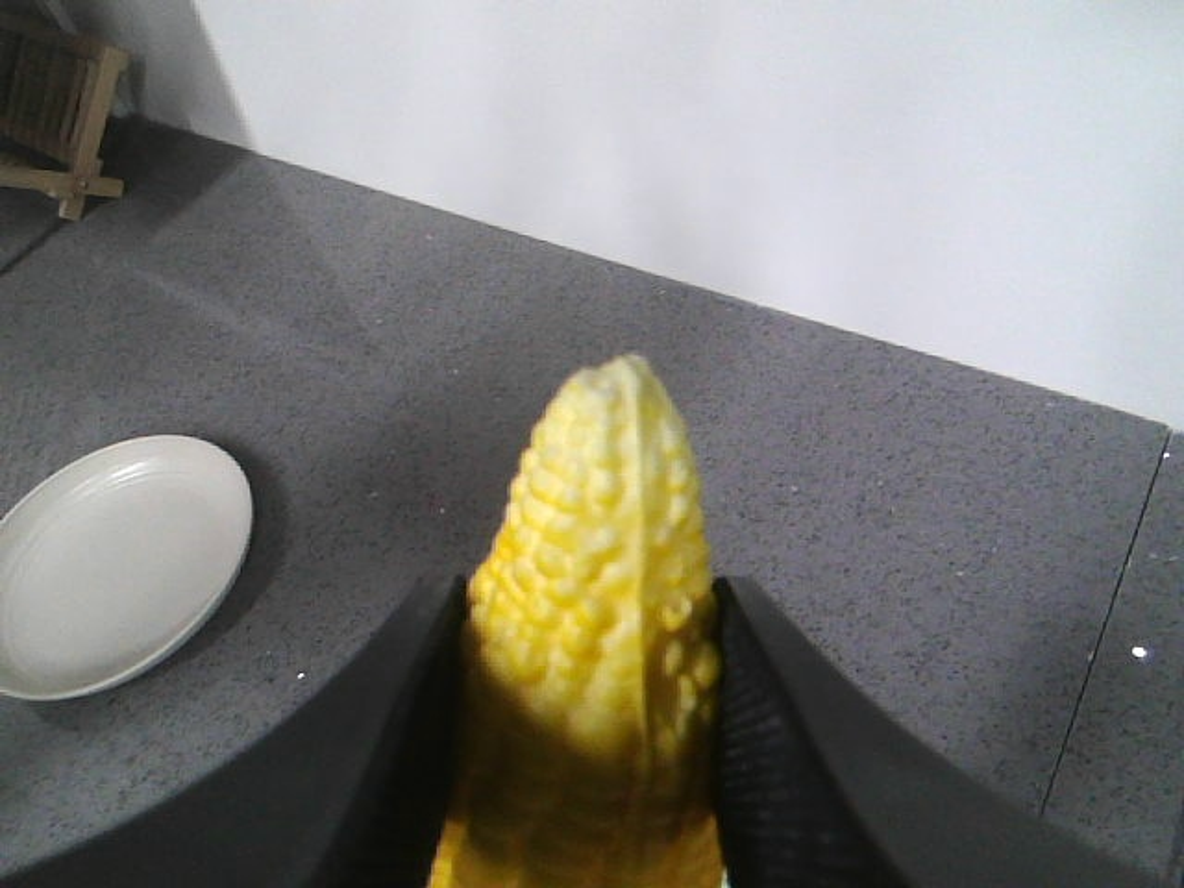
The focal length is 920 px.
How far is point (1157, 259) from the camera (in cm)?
48.9
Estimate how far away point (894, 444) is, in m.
0.587
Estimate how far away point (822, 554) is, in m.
0.548
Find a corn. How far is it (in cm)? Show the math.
Location: (589, 629)
Edges: (467, 621), (713, 621)
Size in the image = 713 − 467 = 246 px
Actual size ≈ 2.9 cm
Depth = focal length × actual size ÷ size in the image = 920 × 2.9 ÷ 246 = 10.8 cm
